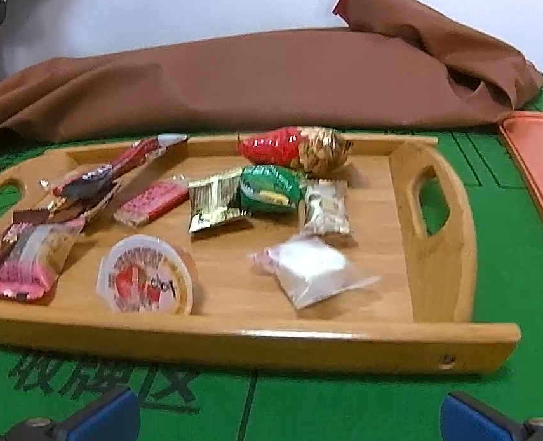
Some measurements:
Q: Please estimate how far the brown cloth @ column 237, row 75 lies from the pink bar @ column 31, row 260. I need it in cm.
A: About 36 centimeters.
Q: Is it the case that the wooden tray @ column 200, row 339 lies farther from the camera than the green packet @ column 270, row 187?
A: No.
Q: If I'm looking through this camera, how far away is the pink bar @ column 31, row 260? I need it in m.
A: About 0.26 meters.
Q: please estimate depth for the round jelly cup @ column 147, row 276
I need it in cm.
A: 22 centimeters from the camera.
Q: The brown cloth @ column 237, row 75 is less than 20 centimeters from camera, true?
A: No.
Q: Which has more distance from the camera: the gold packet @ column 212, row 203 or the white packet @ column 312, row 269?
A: the gold packet
